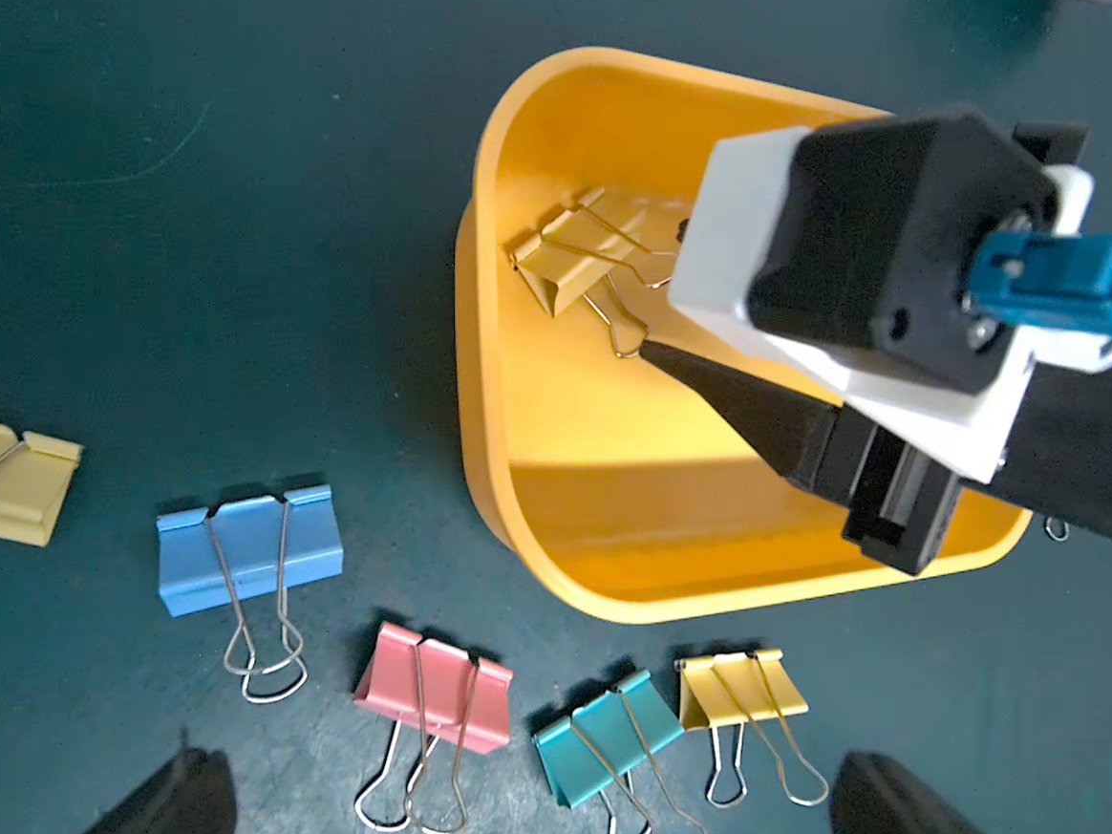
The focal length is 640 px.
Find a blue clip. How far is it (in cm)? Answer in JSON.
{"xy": [247, 523], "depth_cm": 20.1}
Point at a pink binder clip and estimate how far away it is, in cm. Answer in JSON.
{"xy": [438, 690], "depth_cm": 21.5}
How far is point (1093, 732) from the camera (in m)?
0.369
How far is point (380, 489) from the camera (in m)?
0.223
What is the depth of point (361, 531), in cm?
22.0
